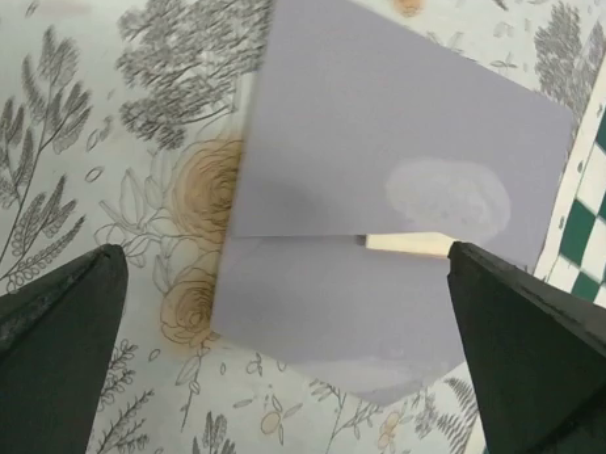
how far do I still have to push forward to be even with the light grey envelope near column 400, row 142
around 0.091 m
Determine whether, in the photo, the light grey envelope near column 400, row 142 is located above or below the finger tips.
above
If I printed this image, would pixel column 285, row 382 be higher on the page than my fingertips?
no
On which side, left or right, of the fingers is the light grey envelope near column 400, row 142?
right
